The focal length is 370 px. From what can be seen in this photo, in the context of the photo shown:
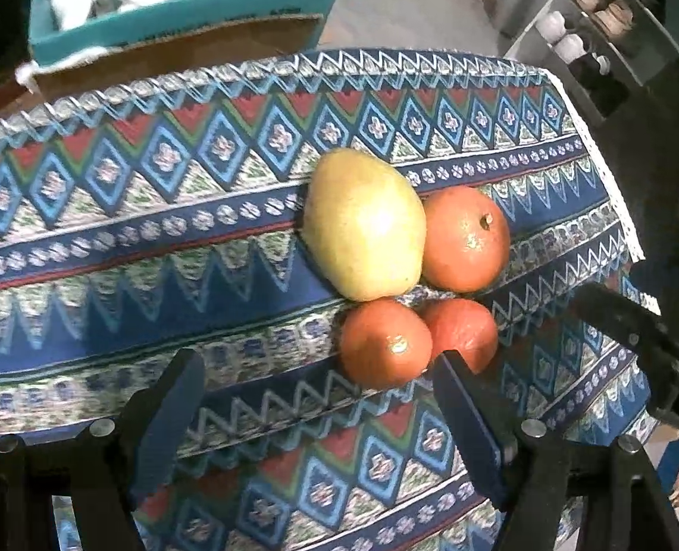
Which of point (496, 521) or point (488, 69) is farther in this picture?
point (488, 69)

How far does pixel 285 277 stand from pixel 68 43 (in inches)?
12.09

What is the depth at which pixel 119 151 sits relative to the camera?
17.5cm

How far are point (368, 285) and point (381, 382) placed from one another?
4.9 centimetres

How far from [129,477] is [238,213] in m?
0.16

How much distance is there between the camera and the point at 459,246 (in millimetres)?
193

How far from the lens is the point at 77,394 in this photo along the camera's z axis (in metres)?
0.14

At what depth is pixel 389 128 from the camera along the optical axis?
0.25 metres

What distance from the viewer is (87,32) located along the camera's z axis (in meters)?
0.22

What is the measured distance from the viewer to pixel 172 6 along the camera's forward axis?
247 mm

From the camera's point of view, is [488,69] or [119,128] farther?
[488,69]

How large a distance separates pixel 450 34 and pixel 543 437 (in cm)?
121.7

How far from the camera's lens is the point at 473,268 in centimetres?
19.6

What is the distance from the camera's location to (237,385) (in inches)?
7.04

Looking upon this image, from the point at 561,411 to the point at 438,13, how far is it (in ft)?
4.07

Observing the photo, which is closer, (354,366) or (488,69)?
(354,366)

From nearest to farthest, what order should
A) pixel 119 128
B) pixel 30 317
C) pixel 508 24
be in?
1. pixel 30 317
2. pixel 119 128
3. pixel 508 24

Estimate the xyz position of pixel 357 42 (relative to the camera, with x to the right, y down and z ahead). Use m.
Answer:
(0.055, -0.589, 0.791)

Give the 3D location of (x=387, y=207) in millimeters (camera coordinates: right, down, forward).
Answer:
(22, -31, 168)

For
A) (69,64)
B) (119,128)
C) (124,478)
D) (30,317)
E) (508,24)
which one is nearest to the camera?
(124,478)

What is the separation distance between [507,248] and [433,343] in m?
0.08

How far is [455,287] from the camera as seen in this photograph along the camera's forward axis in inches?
8.12

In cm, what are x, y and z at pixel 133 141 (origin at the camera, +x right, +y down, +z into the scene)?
(-11.9, -7.7, 17.7)
